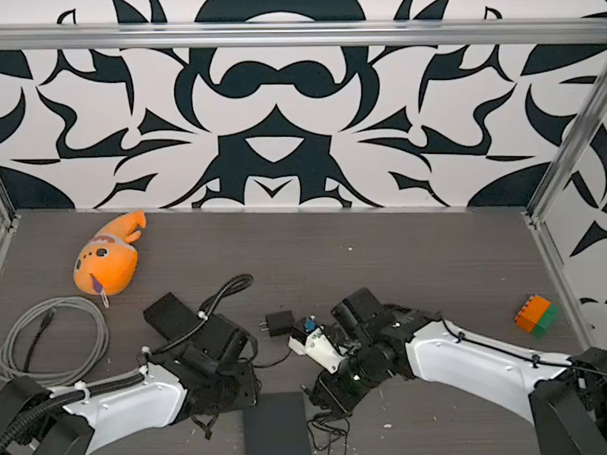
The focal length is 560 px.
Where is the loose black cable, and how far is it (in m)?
(49, 313), 1.052 m
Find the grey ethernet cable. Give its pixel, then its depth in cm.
(57, 341), 102.7 cm
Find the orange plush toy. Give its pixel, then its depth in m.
(106, 268), 1.035 m
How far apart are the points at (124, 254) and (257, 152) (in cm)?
35.7
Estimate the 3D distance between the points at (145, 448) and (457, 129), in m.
0.856
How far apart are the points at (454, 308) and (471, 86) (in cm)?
42.2
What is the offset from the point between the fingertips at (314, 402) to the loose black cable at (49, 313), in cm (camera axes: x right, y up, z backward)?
-48.1, 13.3, -14.0
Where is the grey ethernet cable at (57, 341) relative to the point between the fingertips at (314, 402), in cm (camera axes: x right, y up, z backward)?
-45.8, 8.4, -11.4
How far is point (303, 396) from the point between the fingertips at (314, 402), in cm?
2.0
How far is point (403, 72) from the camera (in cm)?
104.3
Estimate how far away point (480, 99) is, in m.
1.088
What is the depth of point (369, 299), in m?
0.769
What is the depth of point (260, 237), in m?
1.249
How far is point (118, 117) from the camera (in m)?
1.109
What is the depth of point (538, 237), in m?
1.264
